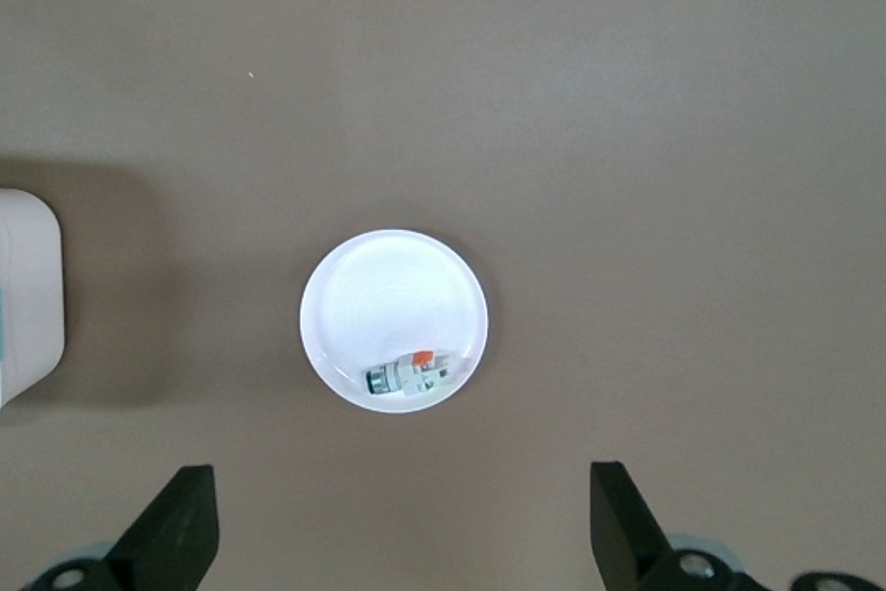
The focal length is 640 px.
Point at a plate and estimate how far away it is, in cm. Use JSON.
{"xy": [392, 296], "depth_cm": 63.0}
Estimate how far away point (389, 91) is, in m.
0.611
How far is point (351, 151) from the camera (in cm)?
61.9
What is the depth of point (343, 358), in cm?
63.9
